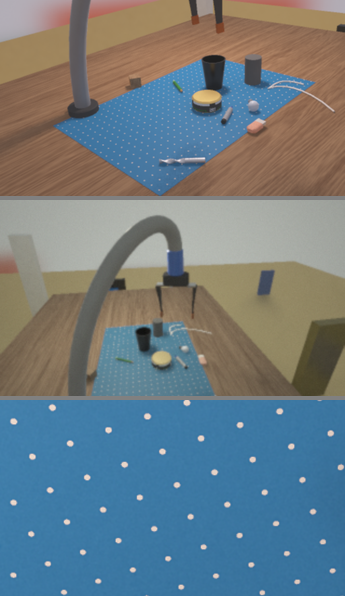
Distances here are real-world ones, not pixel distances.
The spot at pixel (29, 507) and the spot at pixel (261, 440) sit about 5 in from each other.
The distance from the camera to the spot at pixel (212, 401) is 15 in.
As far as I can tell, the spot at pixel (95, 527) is 17 in from the camera.
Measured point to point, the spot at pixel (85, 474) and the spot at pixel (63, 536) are 2 in apart.
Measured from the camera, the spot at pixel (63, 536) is 17 in away.
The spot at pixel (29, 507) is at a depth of 16 in.
